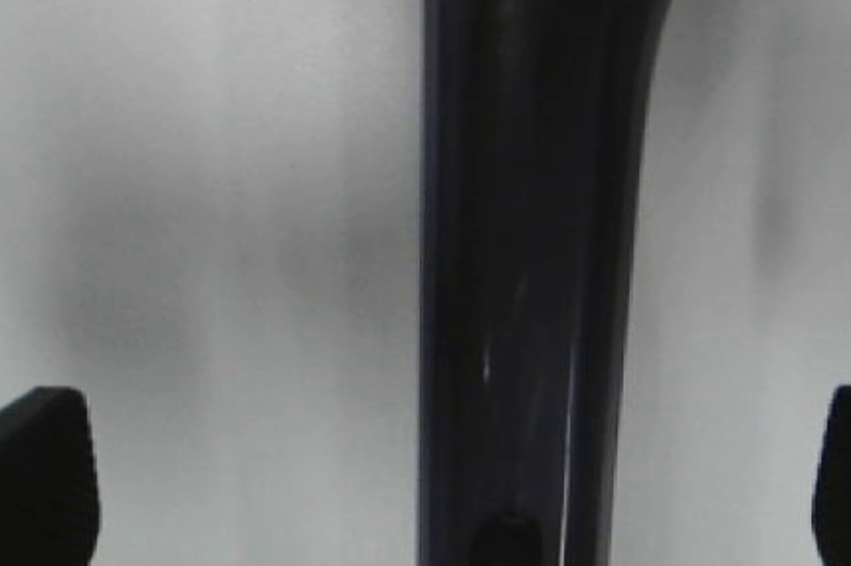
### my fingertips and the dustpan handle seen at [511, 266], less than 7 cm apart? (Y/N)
Y

